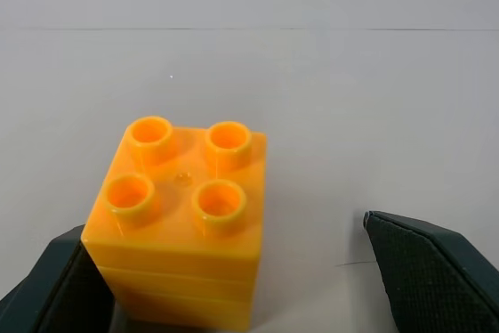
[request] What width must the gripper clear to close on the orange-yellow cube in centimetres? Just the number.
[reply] 3.3
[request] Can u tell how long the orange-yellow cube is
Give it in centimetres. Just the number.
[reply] 4.7
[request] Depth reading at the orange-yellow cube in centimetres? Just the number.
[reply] 6.4
